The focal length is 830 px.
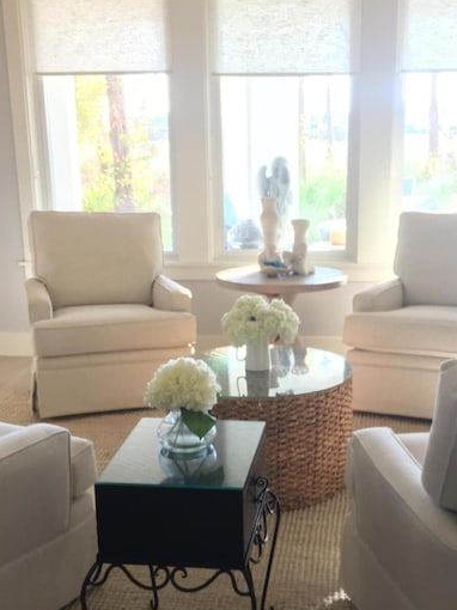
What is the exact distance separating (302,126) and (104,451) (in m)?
2.34

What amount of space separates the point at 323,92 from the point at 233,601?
10.7ft

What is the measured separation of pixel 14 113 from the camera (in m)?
5.03

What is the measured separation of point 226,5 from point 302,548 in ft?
10.6

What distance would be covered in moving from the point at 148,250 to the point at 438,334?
62.2 inches

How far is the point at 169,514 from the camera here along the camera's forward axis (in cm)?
186

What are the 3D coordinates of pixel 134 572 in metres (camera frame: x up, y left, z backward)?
(-0.83, 0.29, -2.56)

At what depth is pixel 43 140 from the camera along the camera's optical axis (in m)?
5.15

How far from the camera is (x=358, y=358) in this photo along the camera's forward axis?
3.97 m

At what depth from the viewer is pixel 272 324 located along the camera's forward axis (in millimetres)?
2952

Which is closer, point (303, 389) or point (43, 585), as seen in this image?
point (43, 585)

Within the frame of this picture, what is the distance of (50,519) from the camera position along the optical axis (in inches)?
89.7

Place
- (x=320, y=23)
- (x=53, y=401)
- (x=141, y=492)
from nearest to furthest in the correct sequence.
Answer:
(x=141, y=492) < (x=53, y=401) < (x=320, y=23)

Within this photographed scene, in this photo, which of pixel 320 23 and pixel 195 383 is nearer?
pixel 195 383

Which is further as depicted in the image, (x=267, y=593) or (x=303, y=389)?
(x=303, y=389)

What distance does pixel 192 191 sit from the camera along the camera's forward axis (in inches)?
196

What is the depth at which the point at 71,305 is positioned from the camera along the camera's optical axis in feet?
14.3

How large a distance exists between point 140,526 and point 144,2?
12.1ft

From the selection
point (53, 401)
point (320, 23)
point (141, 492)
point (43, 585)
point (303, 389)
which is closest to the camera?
point (141, 492)

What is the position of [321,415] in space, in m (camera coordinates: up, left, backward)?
(-0.40, -0.33, -2.97)

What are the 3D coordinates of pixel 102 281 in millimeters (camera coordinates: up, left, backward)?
(118, 653, -4377)

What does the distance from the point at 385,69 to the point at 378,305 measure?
1414 millimetres

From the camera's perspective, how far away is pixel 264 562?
103 inches
